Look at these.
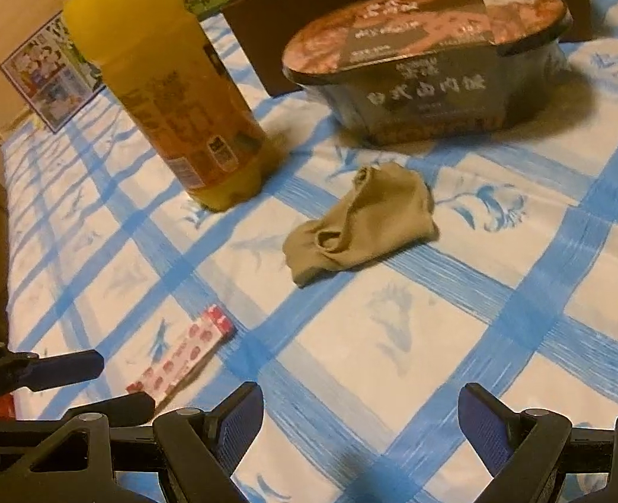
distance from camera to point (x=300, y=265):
27.7 centimetres.
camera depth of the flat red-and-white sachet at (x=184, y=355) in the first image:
28.2 centimetres.
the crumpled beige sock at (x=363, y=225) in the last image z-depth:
26.7 centimetres.
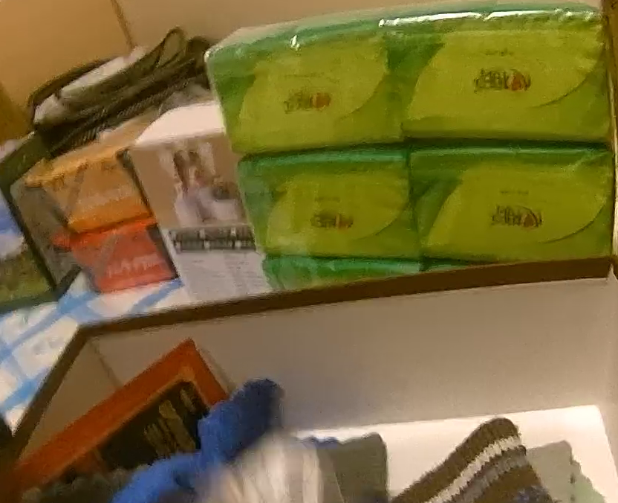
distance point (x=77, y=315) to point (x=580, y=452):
55.5 centimetres.
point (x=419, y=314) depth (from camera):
31.1 centimetres.
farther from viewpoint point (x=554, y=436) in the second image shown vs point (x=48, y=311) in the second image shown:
Point (x=48, y=311) in the second image shown.
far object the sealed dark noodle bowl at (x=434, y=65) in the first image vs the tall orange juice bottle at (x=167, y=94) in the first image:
The tall orange juice bottle.
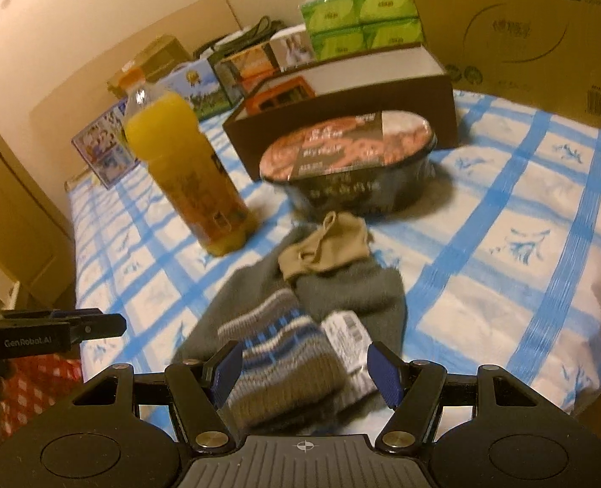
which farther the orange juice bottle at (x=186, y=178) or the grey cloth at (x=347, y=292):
The orange juice bottle.
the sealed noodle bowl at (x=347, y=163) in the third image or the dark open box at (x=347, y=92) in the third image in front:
The sealed noodle bowl.
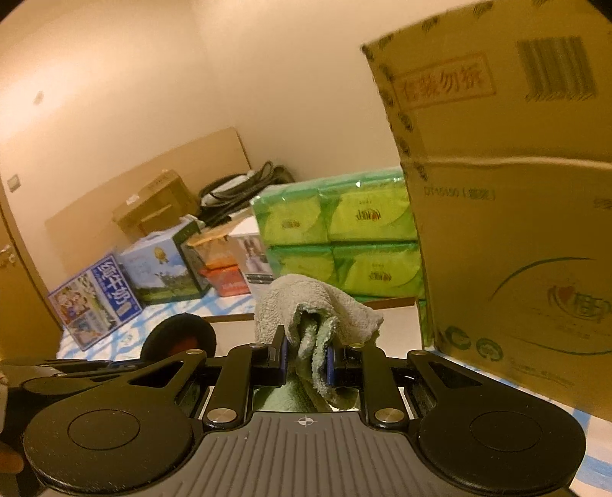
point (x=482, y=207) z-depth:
21.1 centimetres.
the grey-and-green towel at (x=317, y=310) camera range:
13.0 centimetres.
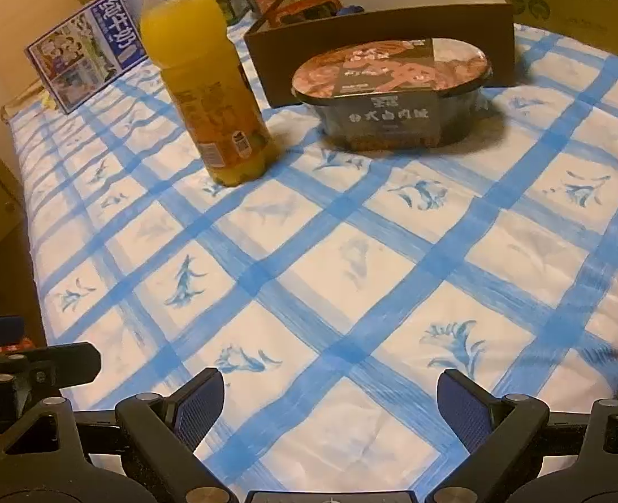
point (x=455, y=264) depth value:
32.8 centimetres.
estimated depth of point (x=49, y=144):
81.8 centimetres.
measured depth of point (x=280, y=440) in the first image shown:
22.1 centimetres.
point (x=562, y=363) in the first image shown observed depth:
18.0 centimetres.
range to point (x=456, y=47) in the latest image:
40.6 centimetres.
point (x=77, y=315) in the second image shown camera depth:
62.5 centimetres.
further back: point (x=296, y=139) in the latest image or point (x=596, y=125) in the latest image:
Point (x=296, y=139) in the latest image.
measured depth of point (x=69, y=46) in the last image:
84.5 centimetres.
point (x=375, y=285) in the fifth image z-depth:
33.9 centimetres.
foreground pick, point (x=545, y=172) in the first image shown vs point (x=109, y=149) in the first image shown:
Point (x=545, y=172) in the first image shown.
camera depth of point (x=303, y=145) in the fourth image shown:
124.4 centimetres.
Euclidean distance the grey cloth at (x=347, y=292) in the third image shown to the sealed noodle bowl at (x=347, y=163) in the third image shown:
13.0 centimetres.
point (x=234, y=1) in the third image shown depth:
150.7 centimetres.
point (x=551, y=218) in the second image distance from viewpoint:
32.3 centimetres.
